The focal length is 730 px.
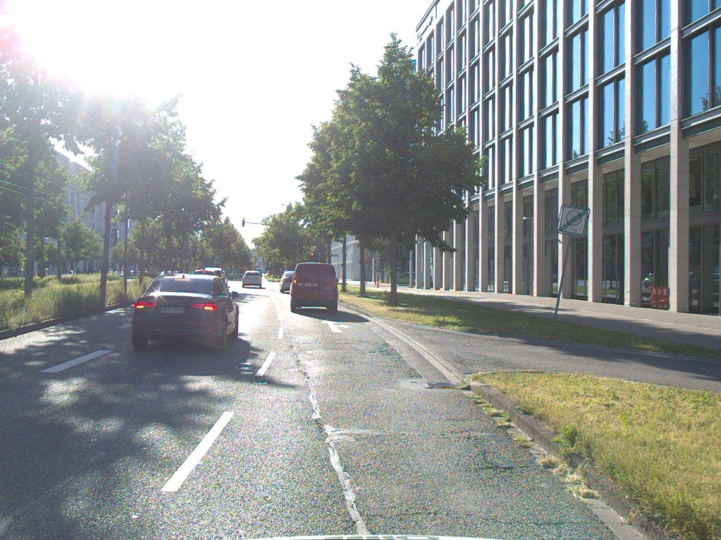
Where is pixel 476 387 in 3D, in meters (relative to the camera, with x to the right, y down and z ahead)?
(1.61, 1.55, 10.10)

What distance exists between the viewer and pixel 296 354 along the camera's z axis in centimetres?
1374

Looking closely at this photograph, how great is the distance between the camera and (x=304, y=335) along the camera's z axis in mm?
17704

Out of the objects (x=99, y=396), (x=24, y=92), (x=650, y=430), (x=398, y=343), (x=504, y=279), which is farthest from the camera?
(x=504, y=279)

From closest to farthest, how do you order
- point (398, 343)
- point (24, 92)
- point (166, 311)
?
1. point (166, 311)
2. point (398, 343)
3. point (24, 92)

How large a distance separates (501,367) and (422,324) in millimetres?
9858

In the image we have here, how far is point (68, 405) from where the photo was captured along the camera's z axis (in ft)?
26.6

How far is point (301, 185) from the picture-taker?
41145mm

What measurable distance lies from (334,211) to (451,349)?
2751 cm

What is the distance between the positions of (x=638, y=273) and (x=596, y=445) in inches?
1150

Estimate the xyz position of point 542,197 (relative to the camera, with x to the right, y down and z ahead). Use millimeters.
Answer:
(11031, -4206, 44288)

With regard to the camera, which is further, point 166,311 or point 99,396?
point 166,311

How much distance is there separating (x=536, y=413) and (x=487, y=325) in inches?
495

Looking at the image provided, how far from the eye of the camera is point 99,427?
703cm

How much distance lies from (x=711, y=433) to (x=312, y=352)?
849 centimetres

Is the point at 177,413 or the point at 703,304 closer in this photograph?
the point at 177,413

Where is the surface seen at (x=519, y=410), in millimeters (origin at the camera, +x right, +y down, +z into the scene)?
(1708, 1434, 7853)

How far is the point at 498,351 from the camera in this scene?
1485 centimetres

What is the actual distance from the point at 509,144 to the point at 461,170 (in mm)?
21651

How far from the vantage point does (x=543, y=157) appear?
44.3 metres

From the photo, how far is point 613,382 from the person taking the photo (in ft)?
31.9

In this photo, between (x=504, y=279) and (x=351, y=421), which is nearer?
(x=351, y=421)

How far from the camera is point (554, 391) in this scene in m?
8.78
